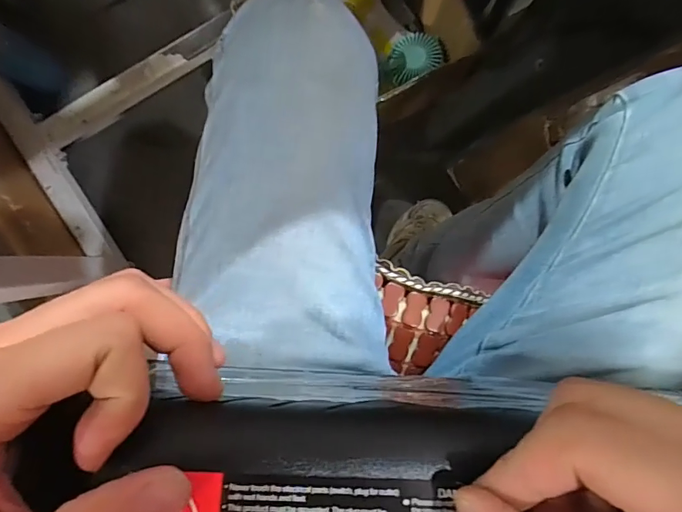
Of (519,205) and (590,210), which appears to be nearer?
(590,210)

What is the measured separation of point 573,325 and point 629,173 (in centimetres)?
11.1

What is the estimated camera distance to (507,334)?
330 mm

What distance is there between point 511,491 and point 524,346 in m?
0.203

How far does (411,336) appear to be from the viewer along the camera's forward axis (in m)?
0.383

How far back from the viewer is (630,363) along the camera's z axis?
29.7cm

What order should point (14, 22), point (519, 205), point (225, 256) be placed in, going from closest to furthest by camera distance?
1. point (225, 256)
2. point (519, 205)
3. point (14, 22)

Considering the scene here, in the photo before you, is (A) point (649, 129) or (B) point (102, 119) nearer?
(A) point (649, 129)

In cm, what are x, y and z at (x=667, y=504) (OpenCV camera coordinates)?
(7.4, 5.6, 10.5)

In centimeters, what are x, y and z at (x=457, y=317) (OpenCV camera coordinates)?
(9.7, 5.1, 38.6)

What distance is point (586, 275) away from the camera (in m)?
0.315

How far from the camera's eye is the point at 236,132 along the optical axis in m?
0.294

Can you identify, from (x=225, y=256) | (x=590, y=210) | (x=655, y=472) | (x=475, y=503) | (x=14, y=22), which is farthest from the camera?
(x=14, y=22)

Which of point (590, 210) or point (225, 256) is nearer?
point (225, 256)

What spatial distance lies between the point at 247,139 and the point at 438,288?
0.654 feet

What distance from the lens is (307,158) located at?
0.295 meters

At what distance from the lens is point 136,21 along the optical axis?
2.864 ft

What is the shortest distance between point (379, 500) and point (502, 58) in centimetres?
96.0

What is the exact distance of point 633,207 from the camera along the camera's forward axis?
0.310m

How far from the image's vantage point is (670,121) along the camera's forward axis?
307 millimetres

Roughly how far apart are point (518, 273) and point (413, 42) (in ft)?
1.983

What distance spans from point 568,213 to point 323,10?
228mm

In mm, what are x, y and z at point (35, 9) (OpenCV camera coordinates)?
(-497, -401, 752)
